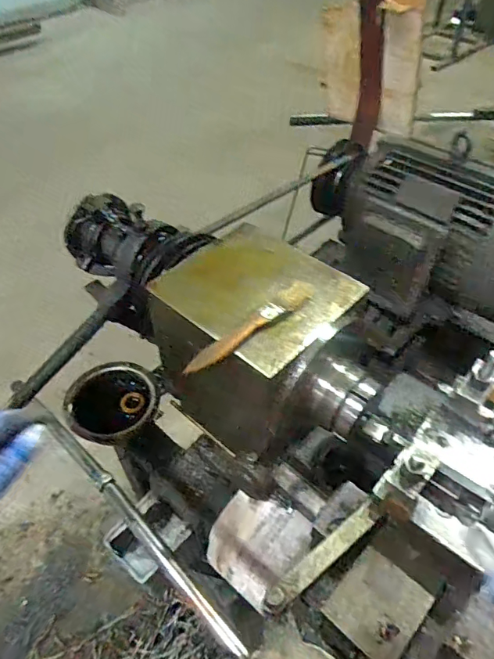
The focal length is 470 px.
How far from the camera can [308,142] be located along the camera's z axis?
1043mm

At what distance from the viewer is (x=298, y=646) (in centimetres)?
38.3

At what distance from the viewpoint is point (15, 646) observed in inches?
45.66

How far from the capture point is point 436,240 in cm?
60.8

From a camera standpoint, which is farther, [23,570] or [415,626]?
[23,570]

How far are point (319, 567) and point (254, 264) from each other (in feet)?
1.027

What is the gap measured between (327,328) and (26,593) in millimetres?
1233

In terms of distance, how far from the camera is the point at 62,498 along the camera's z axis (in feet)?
4.533

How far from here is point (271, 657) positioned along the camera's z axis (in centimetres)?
38.0

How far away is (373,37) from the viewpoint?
0.816 m

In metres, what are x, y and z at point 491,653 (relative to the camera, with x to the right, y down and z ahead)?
(0.208, 0.275, 0.402)

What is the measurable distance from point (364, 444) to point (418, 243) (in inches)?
10.54

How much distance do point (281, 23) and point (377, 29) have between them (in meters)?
0.204

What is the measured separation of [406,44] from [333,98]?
0.661ft

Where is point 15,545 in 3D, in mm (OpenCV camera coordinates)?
(-633, 590, 1294)

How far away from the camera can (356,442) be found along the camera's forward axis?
1.917 feet

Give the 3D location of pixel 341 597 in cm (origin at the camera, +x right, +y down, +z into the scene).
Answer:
(8.3, 23.5, 41.6)

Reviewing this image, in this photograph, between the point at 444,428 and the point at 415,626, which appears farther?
the point at 444,428

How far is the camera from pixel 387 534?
1.479ft

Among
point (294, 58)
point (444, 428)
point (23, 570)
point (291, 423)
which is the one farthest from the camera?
point (23, 570)

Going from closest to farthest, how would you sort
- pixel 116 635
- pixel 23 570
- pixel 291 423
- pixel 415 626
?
pixel 415 626 → pixel 291 423 → pixel 116 635 → pixel 23 570

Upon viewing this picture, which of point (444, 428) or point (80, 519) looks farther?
point (80, 519)

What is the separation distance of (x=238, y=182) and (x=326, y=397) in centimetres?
71.5
